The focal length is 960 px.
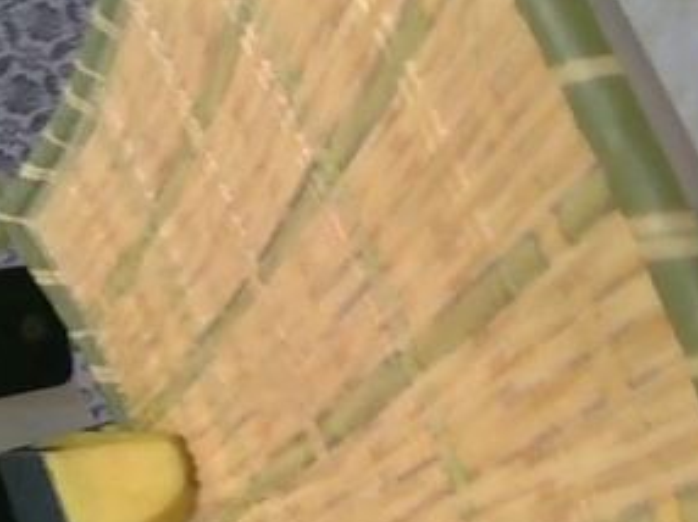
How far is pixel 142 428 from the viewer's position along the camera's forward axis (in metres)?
0.26

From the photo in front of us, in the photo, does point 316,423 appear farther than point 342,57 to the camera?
Yes

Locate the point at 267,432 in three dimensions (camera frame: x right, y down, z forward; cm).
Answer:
(-1.6, 3.5, 19.3)

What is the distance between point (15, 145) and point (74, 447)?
536mm

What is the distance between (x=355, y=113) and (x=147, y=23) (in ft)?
0.25

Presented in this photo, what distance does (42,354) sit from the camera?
31.2 cm

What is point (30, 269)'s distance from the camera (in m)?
0.28

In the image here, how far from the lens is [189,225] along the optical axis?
0.20 m

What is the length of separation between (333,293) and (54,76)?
0.64 m

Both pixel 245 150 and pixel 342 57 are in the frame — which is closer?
pixel 342 57

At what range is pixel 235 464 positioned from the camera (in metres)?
0.21

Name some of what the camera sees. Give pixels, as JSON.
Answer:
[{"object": "plate", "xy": [452, 406]}]

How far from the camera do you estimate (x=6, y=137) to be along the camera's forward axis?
2.401 ft

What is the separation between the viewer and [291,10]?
14.3 cm

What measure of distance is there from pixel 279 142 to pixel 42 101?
0.63 m

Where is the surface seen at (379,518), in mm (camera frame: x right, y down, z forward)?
(5, 43, 159)

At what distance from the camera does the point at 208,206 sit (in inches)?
7.57
